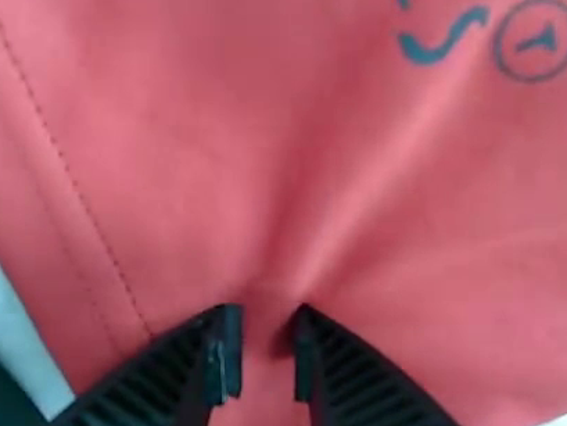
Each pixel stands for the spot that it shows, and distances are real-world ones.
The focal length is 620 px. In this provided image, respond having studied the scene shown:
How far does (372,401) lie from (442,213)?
0.039 meters

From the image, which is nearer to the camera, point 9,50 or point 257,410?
point 9,50

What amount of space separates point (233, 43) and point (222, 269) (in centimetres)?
4.0

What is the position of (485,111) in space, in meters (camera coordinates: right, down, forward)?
(0.036, -0.018, 0.115)

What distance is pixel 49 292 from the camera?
11.1cm

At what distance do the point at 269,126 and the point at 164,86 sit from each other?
1.9 centimetres

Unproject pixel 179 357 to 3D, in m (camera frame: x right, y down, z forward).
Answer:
(-0.018, 0.025, 0.107)

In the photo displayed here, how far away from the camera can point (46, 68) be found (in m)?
0.102

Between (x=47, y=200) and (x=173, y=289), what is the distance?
0.088ft

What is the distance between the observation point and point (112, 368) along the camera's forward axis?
0.379 feet

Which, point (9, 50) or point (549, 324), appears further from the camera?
point (549, 324)

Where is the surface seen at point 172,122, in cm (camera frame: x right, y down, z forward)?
(-1.9, -1.5, 10.8)

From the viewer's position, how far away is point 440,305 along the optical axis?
0.392 feet

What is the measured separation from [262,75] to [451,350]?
63 millimetres

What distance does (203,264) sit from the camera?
0.373ft

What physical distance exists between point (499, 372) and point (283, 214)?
53mm

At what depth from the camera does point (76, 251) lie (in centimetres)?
11.0

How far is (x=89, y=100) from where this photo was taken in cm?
10.4

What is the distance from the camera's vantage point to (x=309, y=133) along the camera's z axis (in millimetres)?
110

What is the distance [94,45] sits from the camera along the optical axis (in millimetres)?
103
